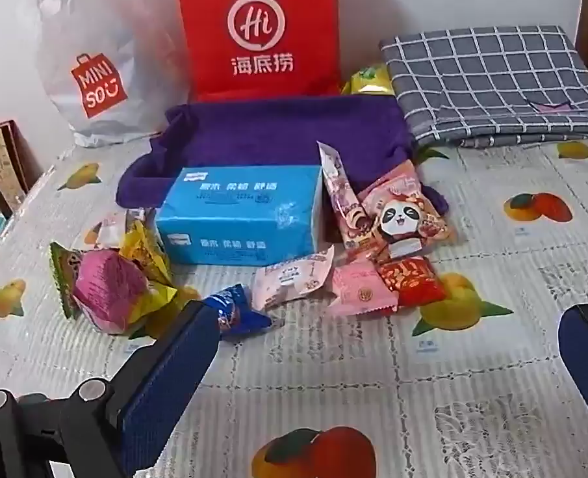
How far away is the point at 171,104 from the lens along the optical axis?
600 mm

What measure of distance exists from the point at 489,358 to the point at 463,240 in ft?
0.442

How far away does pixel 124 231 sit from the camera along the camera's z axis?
42.7cm

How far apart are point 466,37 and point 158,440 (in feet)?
2.182

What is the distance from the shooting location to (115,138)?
24.45 inches

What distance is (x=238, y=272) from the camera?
38.3 cm

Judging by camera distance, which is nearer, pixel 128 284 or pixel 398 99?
pixel 128 284

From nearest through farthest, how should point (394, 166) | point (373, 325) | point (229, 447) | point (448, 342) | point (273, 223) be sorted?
point (229, 447) < point (448, 342) < point (373, 325) < point (273, 223) < point (394, 166)

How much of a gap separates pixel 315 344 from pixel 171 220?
17.3cm

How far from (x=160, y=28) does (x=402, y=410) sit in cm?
62.0

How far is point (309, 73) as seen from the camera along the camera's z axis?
21.69 inches

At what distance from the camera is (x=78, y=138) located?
2.065ft

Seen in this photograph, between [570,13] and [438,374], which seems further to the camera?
[570,13]

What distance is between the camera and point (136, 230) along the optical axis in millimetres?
357

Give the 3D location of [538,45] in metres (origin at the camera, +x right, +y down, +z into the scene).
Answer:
(0.396, -0.321, 0.517)

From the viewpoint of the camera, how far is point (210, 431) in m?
0.269

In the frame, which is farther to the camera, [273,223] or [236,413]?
[273,223]

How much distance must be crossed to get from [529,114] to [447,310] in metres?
0.344

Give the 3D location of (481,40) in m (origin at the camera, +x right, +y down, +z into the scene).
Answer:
(0.292, -0.321, 0.537)

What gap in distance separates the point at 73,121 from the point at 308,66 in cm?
41.3

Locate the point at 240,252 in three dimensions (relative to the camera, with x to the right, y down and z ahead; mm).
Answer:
(-51, 13, 375)

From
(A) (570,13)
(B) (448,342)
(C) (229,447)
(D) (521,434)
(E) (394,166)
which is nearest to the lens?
(D) (521,434)

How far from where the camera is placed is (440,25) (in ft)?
1.884
